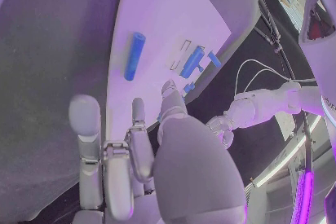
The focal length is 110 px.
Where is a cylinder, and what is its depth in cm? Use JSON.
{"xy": [135, 55], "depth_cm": 10.9}
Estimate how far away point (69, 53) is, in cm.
6.9
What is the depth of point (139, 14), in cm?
8.7
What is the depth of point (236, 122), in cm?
35.6
